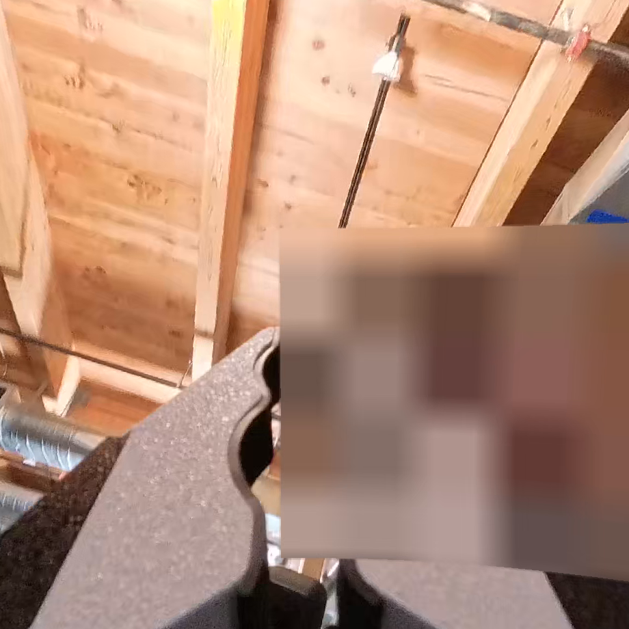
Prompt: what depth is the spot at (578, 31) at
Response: 72.4 inches

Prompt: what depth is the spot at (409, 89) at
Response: 101.4 inches

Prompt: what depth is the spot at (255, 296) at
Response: 141.9 inches

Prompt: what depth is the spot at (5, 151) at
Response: 118.3 inches

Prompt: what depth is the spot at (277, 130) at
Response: 112.0 inches

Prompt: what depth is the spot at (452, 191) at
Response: 111.1 inches

